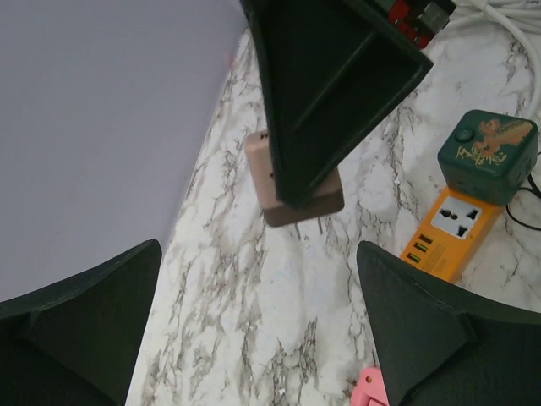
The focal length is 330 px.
Q1. Suppose the pink socket block at (x=368, y=393) gets bumped leftward in the photo. Does that move it toward the centre?
A) no
B) yes
A1. B) yes

Q2. Which gripper side, right or left, should face the green block at (x=487, y=156) for a sideways push, as the camera sees it?
A) left
B) right
A2. B) right

Q3. Suppose the planner flips the frame vertically. Which side, left or right, holds the green block at (x=487, y=156)?
A) right
B) left
A3. A) right

Q4. Using clock directions with 12 straight ahead, is the pink socket block at (x=368, y=393) nearer 3 o'clock or 9 o'clock for someone in front of the camera facing it?
A) 3 o'clock
B) 9 o'clock
A4. B) 9 o'clock

